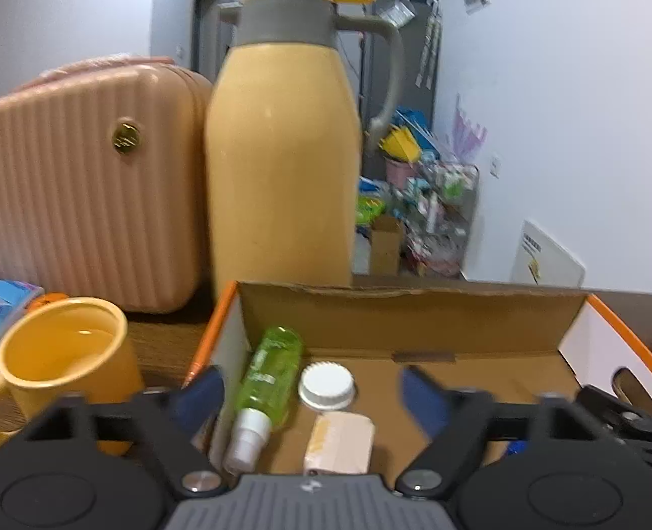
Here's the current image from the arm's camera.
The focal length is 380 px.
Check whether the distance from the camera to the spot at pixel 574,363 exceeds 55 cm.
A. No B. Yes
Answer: A
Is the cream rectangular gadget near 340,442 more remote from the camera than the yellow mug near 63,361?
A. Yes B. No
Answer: B
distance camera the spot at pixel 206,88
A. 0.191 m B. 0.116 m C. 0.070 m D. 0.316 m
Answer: D
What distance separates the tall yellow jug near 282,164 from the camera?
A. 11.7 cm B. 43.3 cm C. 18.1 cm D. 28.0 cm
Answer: D
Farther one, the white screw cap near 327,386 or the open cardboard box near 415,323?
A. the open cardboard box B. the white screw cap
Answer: A
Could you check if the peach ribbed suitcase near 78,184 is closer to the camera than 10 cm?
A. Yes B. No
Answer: B
